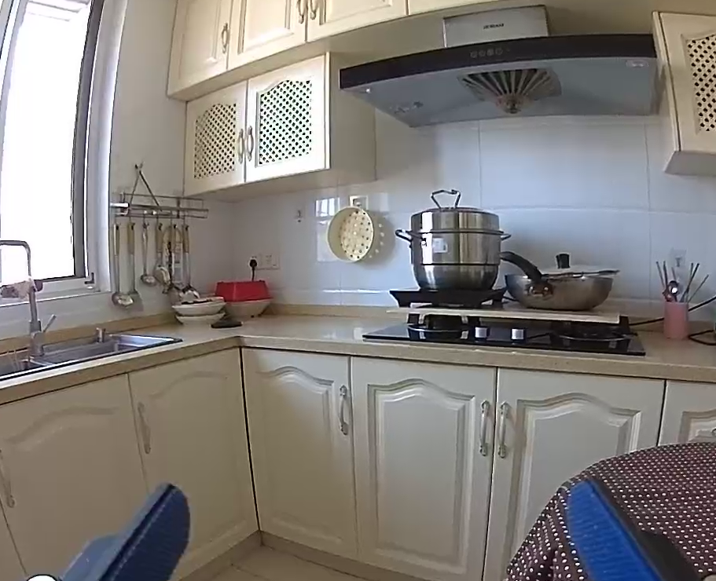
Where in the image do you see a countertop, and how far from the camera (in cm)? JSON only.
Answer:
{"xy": [295, 334], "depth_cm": 147.4}

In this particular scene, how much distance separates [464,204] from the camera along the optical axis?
5.575ft

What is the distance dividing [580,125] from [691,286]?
0.650 meters

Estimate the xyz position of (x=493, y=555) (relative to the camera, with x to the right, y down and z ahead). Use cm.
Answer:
(35.9, 69.8, 111.5)

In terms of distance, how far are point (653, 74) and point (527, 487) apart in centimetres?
112.3

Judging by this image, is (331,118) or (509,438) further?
(331,118)

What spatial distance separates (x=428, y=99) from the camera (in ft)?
4.825

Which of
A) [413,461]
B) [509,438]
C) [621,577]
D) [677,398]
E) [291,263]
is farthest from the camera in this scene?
[291,263]

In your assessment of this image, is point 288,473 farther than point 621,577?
Yes

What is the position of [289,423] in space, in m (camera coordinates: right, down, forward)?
(-0.211, 0.403, 1.434)

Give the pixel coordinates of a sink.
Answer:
[43,357]

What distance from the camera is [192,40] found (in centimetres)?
180.0

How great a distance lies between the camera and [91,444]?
101.6cm

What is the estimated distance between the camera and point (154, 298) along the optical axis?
1.859 m

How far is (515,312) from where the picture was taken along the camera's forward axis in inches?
48.15

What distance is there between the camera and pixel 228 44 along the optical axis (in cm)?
169.1

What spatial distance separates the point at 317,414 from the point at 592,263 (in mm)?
1009

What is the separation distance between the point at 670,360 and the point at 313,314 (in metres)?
1.419

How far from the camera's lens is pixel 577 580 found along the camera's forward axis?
360mm
